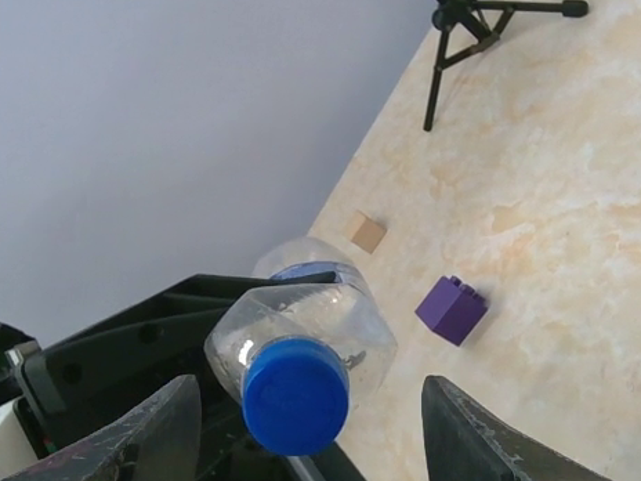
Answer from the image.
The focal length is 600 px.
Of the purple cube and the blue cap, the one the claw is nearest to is the blue cap.
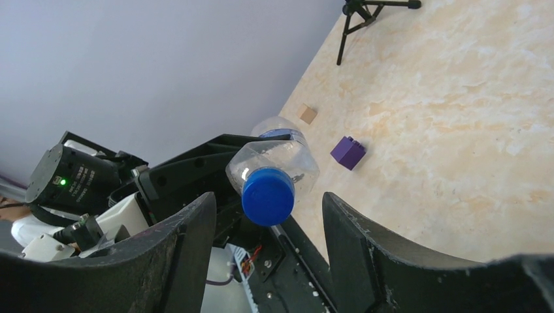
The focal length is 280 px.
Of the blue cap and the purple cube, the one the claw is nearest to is the blue cap.
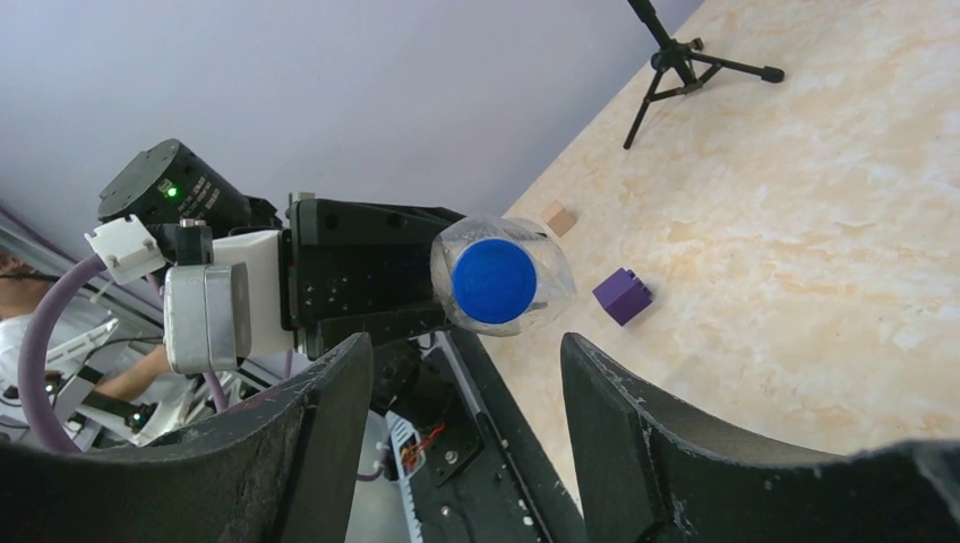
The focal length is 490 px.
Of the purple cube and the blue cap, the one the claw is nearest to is the blue cap.
